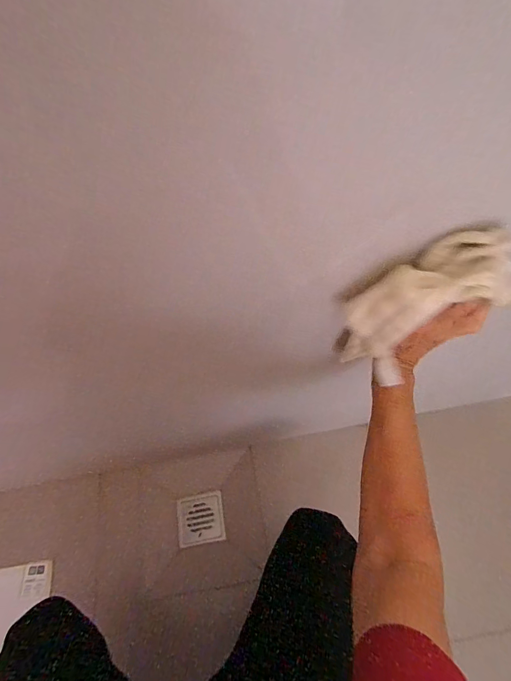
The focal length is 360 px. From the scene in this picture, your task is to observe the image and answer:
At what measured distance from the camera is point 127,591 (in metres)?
0.68

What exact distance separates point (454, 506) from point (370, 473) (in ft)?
2.49

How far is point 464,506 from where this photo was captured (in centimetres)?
91.4

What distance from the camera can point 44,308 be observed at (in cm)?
76.1

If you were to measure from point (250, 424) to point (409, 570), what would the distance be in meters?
0.53

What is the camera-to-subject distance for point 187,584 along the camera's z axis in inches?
27.30

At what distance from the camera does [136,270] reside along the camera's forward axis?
0.82 metres

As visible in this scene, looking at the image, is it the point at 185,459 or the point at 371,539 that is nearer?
the point at 371,539

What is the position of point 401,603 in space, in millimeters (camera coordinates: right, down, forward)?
(119, 215, 294)

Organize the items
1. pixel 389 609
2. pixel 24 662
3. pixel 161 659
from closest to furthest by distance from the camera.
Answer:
pixel 389 609, pixel 24 662, pixel 161 659

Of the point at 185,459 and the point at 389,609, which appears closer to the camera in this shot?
the point at 389,609

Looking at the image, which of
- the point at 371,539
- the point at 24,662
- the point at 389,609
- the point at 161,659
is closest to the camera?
the point at 389,609

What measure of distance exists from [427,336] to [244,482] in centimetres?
54.8

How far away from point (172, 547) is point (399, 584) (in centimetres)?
55.2

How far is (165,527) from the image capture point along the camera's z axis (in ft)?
2.42

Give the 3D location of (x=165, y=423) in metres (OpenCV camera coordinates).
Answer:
(-0.207, 0.192, 0.833)

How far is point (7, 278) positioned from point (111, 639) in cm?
69.4

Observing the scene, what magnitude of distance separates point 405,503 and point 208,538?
52.6cm

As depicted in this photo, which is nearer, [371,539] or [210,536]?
[371,539]

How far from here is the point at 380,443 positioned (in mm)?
373

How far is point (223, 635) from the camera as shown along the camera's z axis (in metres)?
0.66

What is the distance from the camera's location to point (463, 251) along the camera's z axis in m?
0.29

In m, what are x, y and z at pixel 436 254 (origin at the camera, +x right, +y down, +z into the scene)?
(0.150, -0.071, 0.297)
